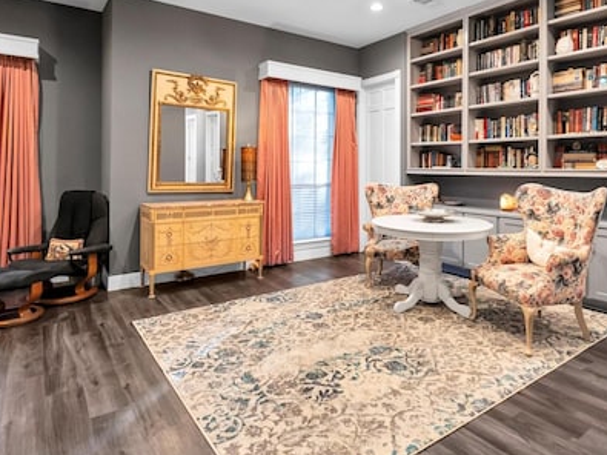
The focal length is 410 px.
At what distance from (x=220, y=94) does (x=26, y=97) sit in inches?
70.8

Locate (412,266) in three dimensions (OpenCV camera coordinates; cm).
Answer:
(127, 43, 469)

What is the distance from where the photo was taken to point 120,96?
3.98 metres

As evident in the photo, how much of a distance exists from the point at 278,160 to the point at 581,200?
126 inches

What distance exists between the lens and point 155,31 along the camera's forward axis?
405 cm

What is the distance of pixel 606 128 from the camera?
125 inches

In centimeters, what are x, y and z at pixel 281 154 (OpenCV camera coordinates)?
(-25, -91, 497)

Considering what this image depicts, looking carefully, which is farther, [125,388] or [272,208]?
[272,208]

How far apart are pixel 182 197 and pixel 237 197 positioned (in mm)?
626

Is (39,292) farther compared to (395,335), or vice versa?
(39,292)

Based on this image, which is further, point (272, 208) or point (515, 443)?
point (272, 208)

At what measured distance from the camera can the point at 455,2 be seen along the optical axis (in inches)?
152

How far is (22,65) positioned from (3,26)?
379 millimetres

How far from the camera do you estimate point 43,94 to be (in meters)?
4.17

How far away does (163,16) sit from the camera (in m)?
4.08

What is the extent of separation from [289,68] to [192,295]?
8.98 ft

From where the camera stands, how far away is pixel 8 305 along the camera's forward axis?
3.54 m

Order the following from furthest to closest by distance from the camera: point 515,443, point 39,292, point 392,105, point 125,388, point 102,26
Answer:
point 392,105 > point 102,26 > point 39,292 > point 125,388 > point 515,443

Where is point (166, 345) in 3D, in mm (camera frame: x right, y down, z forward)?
(-885, 753, 2863)

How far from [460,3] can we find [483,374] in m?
3.55

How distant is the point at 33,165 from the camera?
4117 mm

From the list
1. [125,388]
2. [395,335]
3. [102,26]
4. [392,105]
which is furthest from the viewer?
[392,105]

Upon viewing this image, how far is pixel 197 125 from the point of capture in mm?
4425
